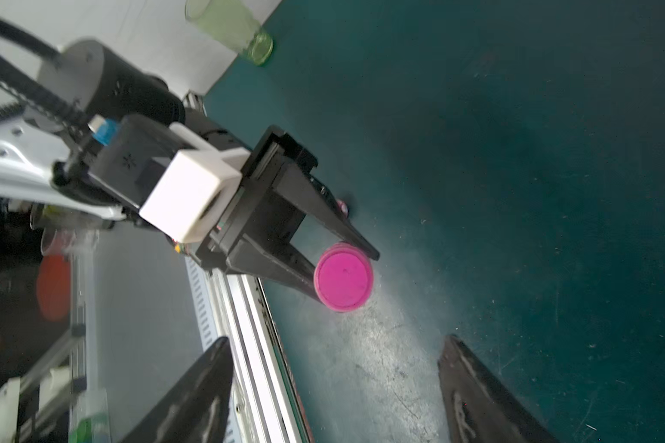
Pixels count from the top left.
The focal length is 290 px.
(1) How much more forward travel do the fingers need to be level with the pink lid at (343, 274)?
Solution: 5.8 cm
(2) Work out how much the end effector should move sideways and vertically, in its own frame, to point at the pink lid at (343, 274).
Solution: right by 0.6 cm, down by 2.0 cm
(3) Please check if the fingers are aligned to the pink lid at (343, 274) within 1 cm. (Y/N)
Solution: N
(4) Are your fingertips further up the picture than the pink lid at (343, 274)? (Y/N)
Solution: N
